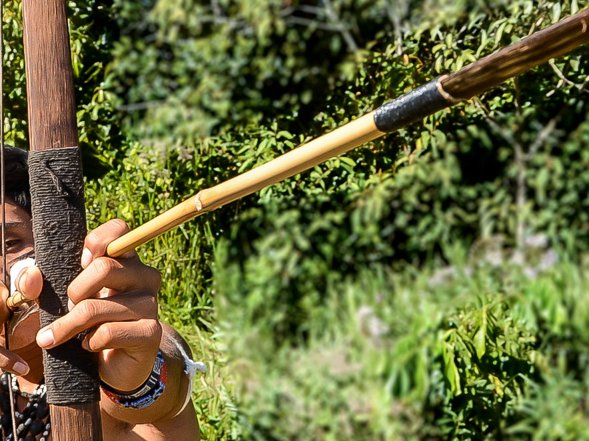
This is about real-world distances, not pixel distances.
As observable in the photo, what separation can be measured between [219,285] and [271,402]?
1.84 meters

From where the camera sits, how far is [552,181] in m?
5.13

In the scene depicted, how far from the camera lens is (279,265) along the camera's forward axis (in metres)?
4.93

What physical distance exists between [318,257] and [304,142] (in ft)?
8.17

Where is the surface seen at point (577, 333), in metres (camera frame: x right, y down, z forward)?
(1.18, 0.47, 4.67)

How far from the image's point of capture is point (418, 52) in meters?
2.45

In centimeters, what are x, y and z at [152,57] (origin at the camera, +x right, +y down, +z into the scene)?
(-60, -69, 464)

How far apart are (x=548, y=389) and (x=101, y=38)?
2520 mm

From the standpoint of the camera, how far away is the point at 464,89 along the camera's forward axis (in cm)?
118

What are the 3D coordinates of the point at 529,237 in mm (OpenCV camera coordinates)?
(1101, 76, 5215)

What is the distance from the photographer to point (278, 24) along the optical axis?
16.4 ft

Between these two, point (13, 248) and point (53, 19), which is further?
point (13, 248)

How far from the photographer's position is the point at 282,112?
2753 millimetres

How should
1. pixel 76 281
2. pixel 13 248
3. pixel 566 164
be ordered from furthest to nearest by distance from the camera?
pixel 566 164 > pixel 13 248 > pixel 76 281

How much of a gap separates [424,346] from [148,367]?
8.75 ft

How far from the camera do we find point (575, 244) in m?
5.16

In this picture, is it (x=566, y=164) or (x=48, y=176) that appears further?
(x=566, y=164)

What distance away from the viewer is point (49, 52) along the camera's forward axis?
4.40 feet

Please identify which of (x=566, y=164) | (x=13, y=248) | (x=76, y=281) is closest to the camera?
(x=76, y=281)

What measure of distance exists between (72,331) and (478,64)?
0.56 meters

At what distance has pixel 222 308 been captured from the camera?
2828 millimetres

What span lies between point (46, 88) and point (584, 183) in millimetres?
4115

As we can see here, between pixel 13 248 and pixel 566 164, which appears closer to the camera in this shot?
pixel 13 248
